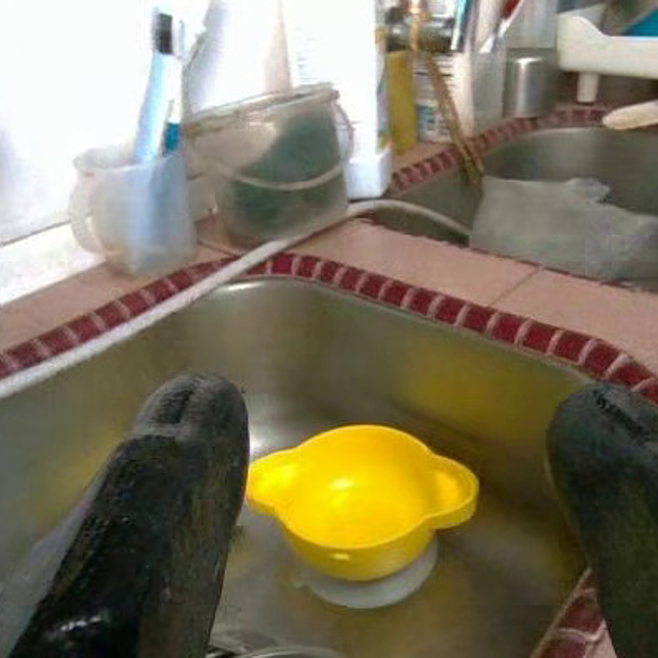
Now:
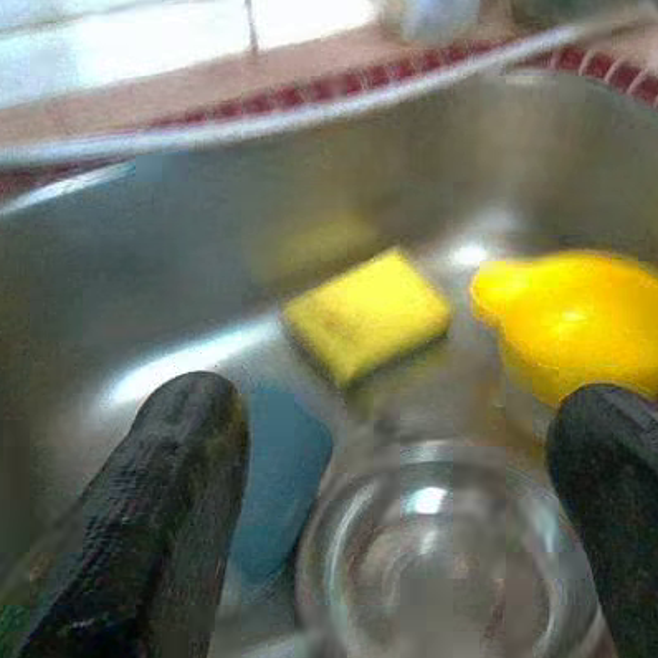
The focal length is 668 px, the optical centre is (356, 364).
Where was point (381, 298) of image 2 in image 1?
hidden
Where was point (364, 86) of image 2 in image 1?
[101, 327]
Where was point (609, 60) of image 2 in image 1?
[314, 260]
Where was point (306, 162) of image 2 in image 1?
[56, 408]
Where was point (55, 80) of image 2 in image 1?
out of view
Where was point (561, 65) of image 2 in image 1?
[276, 270]
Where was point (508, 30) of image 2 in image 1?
[226, 249]
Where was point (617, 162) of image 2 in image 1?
[344, 341]
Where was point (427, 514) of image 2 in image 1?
out of view
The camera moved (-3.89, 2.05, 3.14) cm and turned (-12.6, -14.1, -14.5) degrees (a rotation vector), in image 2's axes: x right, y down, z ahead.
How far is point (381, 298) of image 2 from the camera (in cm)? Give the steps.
Match in image 1: hidden, so can't triangulate
Depth ≈ 43.2 cm
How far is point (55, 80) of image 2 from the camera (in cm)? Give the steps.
Match in image 1: out of view, so can't triangulate
Depth ≈ 37.0 cm
